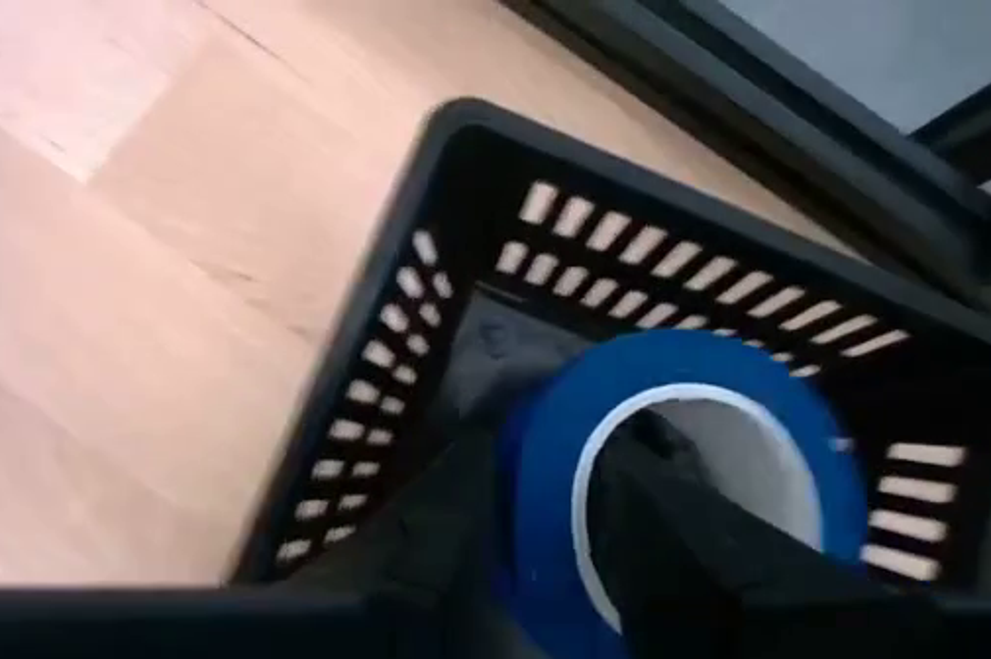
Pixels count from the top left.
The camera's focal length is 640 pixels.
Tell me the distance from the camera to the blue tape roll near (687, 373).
About 11 cm

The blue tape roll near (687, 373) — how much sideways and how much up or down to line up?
2 cm right and 1 cm up

